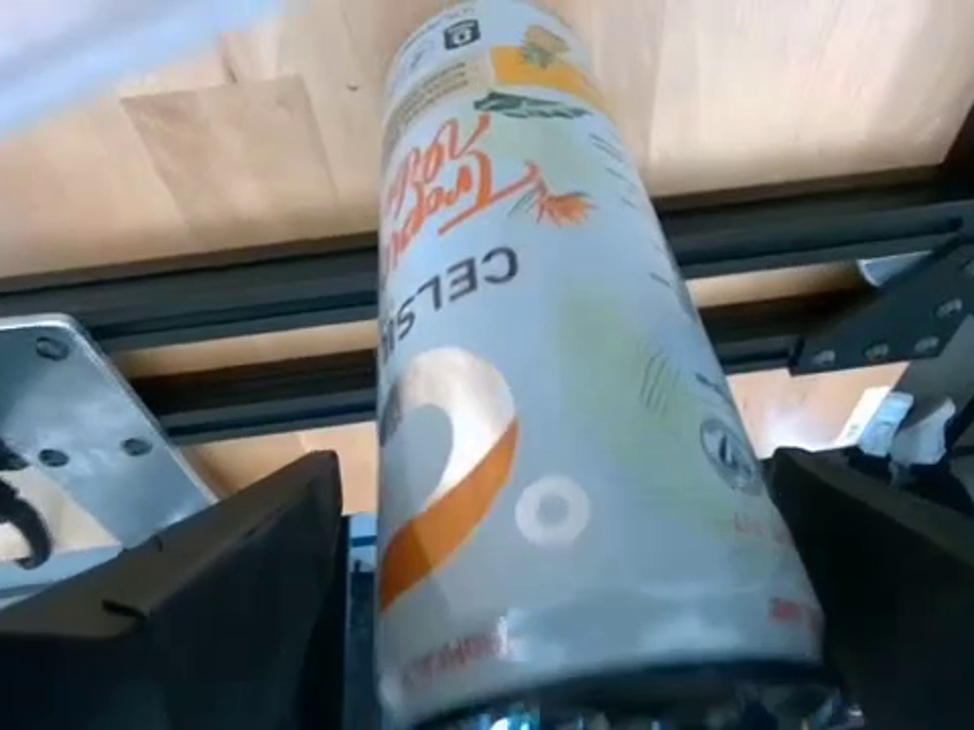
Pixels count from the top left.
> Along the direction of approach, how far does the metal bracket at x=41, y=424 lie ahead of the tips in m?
0.102 m.
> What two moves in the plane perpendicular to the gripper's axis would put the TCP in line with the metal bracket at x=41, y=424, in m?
Left 0.164 m; down 0.042 m.
